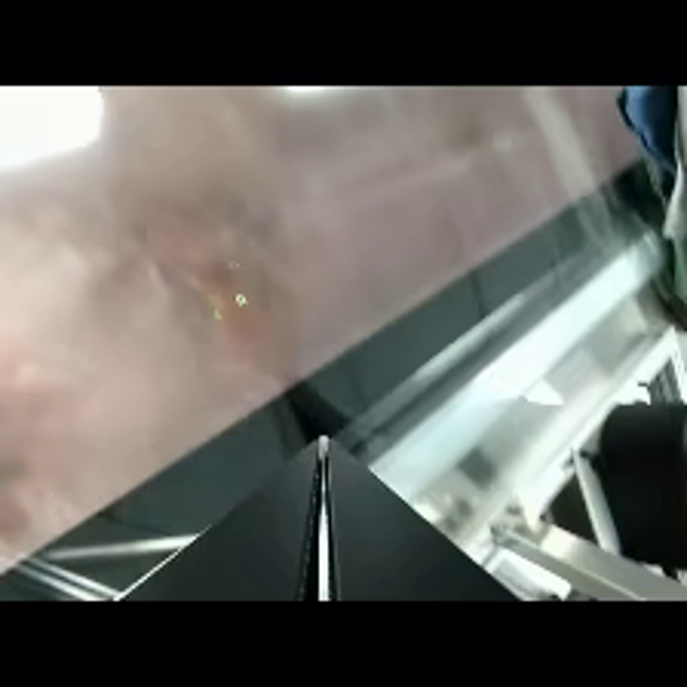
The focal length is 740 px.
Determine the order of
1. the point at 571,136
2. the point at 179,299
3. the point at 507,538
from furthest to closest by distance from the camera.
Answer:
1. the point at 571,136
2. the point at 507,538
3. the point at 179,299

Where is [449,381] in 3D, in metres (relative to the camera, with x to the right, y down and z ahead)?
(0.093, 0.019, 0.533)

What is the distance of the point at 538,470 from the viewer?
572mm

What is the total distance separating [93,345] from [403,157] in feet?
0.87

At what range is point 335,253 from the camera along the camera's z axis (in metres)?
0.47

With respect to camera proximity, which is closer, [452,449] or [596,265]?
[452,449]

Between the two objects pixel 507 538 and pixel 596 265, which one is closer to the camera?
pixel 507 538

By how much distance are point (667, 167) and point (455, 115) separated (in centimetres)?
31.0

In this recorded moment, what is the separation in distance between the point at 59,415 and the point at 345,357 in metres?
0.19

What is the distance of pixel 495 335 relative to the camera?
0.58m

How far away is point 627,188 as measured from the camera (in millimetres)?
752

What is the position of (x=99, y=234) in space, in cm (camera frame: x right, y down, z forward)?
(-10.7, -5.9, 35.9)

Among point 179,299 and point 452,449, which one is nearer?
point 179,299

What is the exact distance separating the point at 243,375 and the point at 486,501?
0.738 feet

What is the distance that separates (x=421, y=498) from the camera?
49.2 cm

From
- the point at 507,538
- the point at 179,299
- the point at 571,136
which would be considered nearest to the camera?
the point at 179,299

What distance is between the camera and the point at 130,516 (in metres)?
0.37

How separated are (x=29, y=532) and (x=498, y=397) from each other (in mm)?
479

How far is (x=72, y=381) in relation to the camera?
0.35 m

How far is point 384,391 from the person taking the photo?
0.50m

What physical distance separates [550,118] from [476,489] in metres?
0.34

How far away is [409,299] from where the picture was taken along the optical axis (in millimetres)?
521

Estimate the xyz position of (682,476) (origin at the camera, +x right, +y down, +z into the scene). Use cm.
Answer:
(28.0, 9.4, 57.0)
